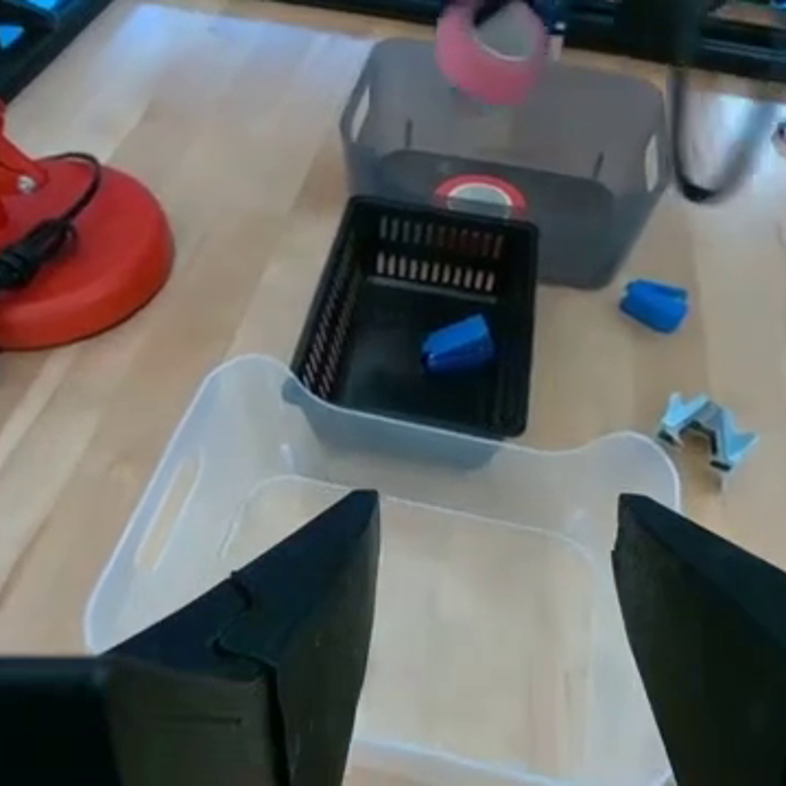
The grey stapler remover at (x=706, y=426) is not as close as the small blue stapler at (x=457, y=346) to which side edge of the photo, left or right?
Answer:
left
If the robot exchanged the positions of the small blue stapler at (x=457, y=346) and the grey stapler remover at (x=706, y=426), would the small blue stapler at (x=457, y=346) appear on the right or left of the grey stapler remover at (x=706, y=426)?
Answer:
right
